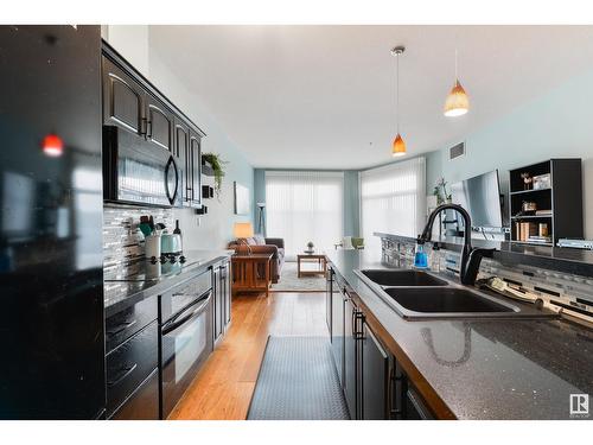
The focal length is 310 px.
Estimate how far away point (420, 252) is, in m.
1.955
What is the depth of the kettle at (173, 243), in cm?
250.2
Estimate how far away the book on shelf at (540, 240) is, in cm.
371.5
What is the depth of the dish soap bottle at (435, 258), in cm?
197.3
